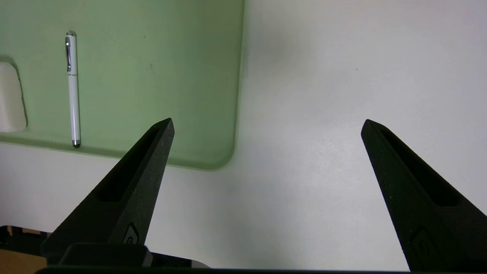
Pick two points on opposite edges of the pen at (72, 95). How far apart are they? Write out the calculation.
Real size ≈ 13.9 cm
Edge pixels: (70, 31), (75, 146)
Apparent size = √((75 - 70)² + (146 - 31)²) = 115 px
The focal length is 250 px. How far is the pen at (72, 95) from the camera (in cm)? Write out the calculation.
Distance from the camera = focal length × real size / apparent size = 250 × 13.9 / 115 = 30.2 cm
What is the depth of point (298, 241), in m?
0.307
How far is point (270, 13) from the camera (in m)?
0.264
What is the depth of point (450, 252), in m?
0.070
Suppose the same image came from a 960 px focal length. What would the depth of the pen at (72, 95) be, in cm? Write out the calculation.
Distance from the camera = focal length × real size / apparent size = 960 × 13.9 / 115 = 116.0 cm
